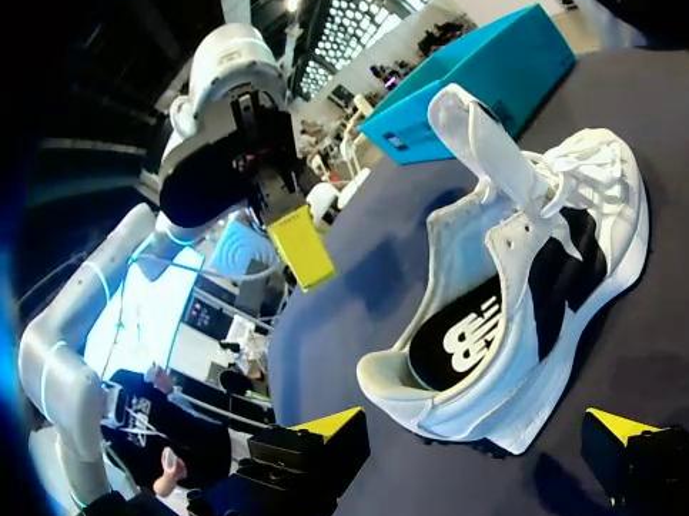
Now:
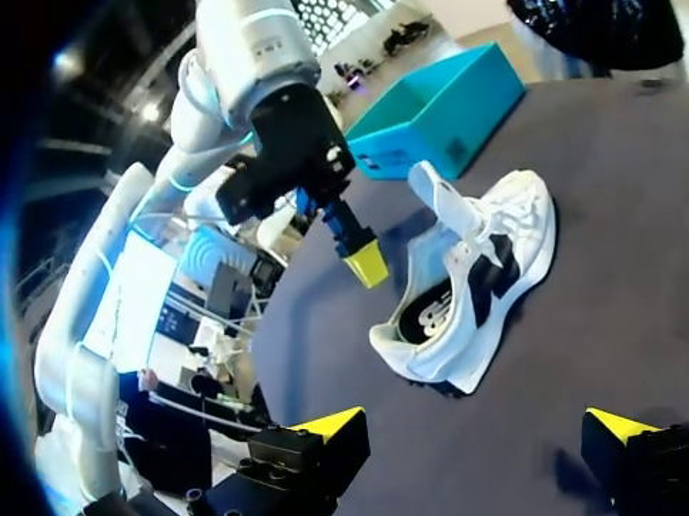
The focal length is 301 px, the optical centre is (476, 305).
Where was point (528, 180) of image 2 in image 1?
[607, 138]
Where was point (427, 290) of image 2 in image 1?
[459, 294]
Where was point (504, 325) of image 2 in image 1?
[576, 355]
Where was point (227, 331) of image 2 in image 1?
[257, 329]
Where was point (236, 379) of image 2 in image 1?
[267, 376]
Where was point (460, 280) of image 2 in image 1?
[515, 277]
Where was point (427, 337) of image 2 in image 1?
[457, 373]
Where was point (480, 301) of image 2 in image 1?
[546, 317]
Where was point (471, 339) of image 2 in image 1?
[529, 380]
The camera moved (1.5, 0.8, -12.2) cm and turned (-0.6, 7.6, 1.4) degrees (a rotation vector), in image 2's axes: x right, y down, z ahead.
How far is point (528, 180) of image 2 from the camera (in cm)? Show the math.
In image 1: (607, 138)
Lens distortion: too large to triangulate
Estimated depth ≈ 33.7 cm
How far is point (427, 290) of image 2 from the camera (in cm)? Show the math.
In image 1: (459, 294)
Lens distortion: small
Corrected for the turn = (459, 294) rotated by (0.6, -7.6, -1.4) degrees = (418, 292)
Disparity in x = 418 − 427 = -9 px, too small to triangulate
Estimated depth ≈ 32.8 cm
